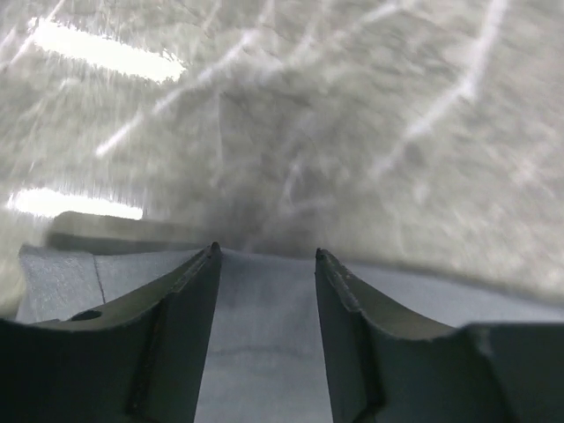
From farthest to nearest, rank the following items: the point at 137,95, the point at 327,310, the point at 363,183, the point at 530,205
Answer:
the point at 530,205
the point at 363,183
the point at 137,95
the point at 327,310

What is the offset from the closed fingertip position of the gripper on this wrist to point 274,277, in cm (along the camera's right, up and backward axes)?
(0.3, -1.5, -2.8)

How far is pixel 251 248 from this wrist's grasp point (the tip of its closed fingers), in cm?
2.3

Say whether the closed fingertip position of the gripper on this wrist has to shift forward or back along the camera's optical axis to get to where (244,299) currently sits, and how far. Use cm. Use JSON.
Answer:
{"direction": "forward", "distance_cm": 2.8}

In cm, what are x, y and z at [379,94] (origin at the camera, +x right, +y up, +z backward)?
(4.7, 5.6, -16.2)

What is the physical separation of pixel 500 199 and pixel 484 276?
0.049 meters

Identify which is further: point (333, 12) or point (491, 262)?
point (491, 262)

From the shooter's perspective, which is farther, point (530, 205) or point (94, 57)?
point (530, 205)

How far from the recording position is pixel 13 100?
0.130 meters

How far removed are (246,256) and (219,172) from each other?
4.4 cm

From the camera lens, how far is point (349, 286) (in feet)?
0.324

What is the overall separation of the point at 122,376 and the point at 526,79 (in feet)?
0.715

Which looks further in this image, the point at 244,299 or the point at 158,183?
the point at 244,299

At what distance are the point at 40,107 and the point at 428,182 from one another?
0.181 meters

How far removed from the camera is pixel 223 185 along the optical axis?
15.8 cm

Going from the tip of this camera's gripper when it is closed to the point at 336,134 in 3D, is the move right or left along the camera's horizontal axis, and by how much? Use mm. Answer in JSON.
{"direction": "right", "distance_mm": 32}

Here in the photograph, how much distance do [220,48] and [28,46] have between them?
70mm

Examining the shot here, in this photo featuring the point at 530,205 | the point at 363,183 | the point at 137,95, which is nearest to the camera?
the point at 137,95

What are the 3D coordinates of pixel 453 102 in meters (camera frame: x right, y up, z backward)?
(0.087, 0.056, -0.172)

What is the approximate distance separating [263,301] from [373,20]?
14.4 centimetres

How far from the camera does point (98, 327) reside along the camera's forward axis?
61mm

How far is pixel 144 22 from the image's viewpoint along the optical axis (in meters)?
0.132

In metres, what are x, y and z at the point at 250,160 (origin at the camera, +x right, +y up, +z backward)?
(-0.014, 0.024, -0.158)

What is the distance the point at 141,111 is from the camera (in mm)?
141

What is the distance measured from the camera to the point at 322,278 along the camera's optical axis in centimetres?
12.4

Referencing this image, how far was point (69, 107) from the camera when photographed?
0.135 m

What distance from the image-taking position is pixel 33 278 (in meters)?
0.151
